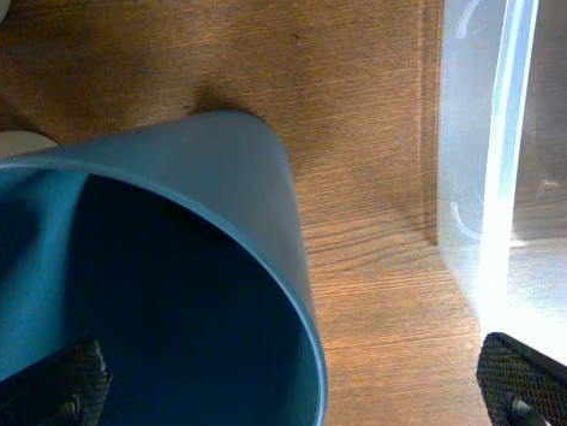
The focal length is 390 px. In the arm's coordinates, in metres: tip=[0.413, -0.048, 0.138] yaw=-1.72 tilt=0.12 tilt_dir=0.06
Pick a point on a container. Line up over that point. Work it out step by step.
Container: at (557, 212)
Going straight down, the gripper lands at: (301, 191)
Error right in the image ≈ 0.156 m
Error up in the image ≈ -0.011 m
Image right, in the arm's axes = (cos(yaw), sin(yaw)) = (cos(-1.72), sin(-1.72)) = (-0.149, -0.989)
Image up, in the arm's axes = (-sin(yaw), cos(yaw)) = (0.989, -0.149)
Move = error right × image right + error up × image up = 0.156 × (-0.149, -0.989) + (-0.011) × (0.989, -0.149) = (-0.034, -0.153) m
Goal = tip + move = (0.413, -0.048) + (-0.034, -0.153) = (0.379, -0.201) m
Length of the move = √((-0.034)² + (-0.153)²) = 0.157 m
Lined up already (within 0.02 m)? 0.157 ≥ 0.02, so no
